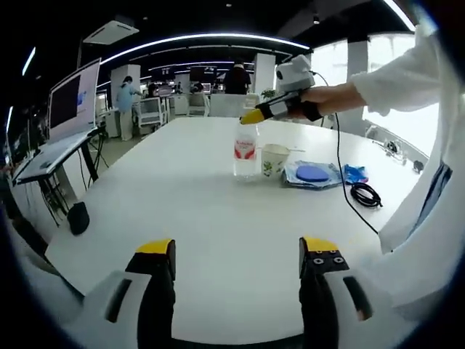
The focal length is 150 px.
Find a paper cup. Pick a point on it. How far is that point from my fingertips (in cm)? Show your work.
Where the fingertips would meet: pixel (233, 231), depth ≈ 12.4 cm
Paper cup: pixel (275, 160), depth ≈ 35.2 cm
Ahead = object depth − fingertip depth = 35.2 − 12.4 = 22.8 cm
Right of the fingertips ≈ 9.2 cm
Down from the fingertips ≈ -8.0 cm
Straight-line distance = √(ahead² + right² + down²) = √(22.8² + 9.2² + (-8.0)²) = 25.9 cm
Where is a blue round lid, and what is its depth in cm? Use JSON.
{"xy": [313, 173], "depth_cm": 40.8}
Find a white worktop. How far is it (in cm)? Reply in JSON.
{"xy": [189, 196], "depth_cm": 32.0}
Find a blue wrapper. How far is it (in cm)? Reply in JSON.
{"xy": [354, 174], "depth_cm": 42.3}
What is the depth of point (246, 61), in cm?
498.9
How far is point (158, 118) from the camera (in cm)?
252.1
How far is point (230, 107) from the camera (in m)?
1.248
